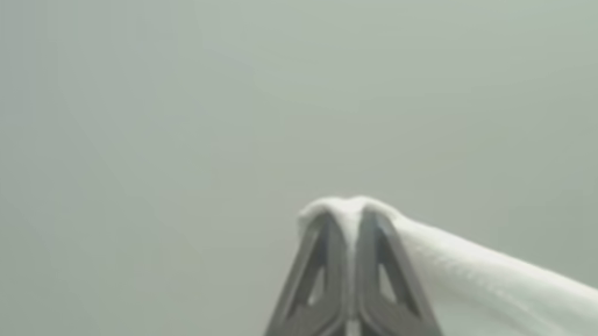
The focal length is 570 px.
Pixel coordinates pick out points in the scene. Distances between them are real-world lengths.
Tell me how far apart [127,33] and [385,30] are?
0.312 metres

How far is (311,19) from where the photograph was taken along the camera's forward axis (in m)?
0.719

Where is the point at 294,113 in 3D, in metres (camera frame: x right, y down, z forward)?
(-0.004, -0.068, 0.727)

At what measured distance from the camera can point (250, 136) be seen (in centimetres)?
72.3

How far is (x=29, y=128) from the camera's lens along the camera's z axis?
69.6 cm

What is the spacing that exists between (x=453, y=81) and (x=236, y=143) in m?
0.293

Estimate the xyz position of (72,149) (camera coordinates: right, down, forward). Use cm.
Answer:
(-26.4, -2.1, 70.2)

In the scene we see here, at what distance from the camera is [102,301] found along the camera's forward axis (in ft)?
2.355

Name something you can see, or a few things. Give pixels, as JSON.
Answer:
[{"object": "cloth", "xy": [349, 219]}]

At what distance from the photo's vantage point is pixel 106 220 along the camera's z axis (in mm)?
712

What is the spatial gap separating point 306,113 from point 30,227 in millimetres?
354

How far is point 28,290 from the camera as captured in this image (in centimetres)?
70.8

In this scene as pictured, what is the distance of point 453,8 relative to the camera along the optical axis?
73.9 cm

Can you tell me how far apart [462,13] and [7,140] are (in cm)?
57.7

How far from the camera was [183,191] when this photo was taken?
2.358 ft
